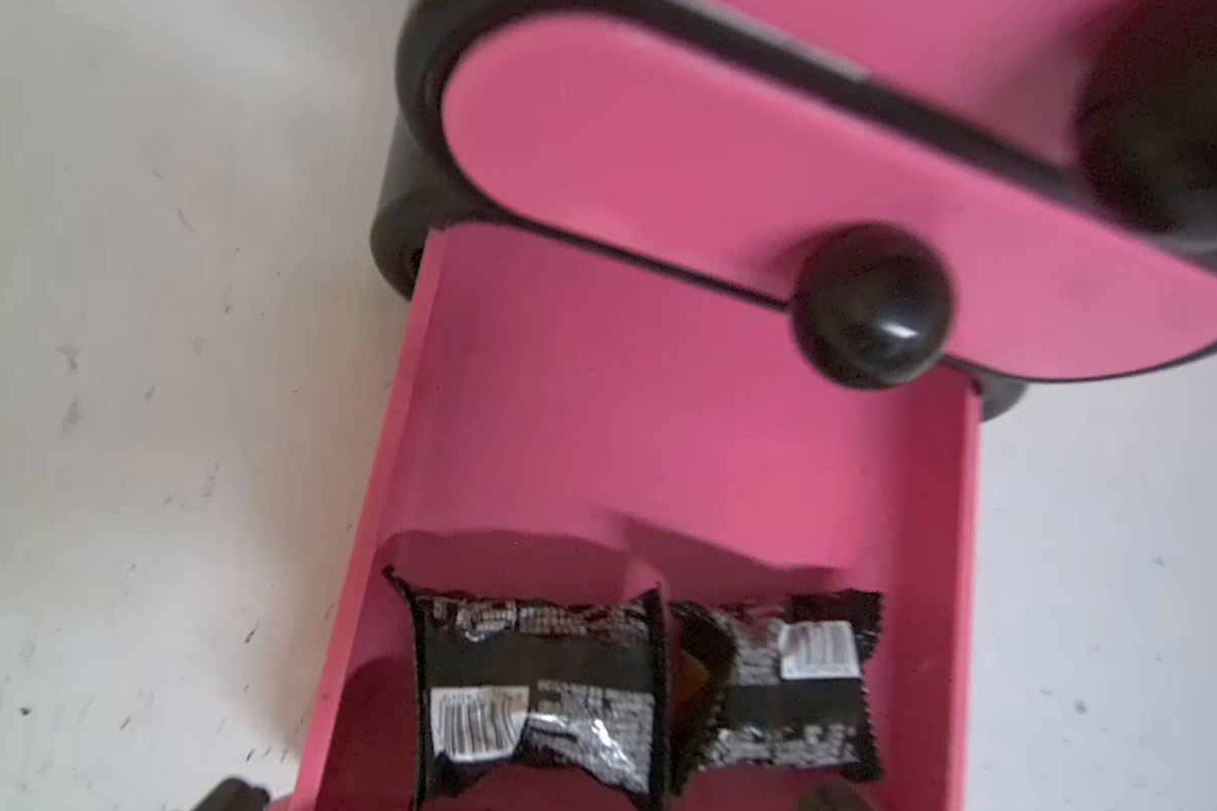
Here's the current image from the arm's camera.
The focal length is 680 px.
- the barcode located at (475, 714) longest visible dimension: 2.1 cm
- the DRYCAKE packet located at (543, 680) depth (from camera): 15.7 cm
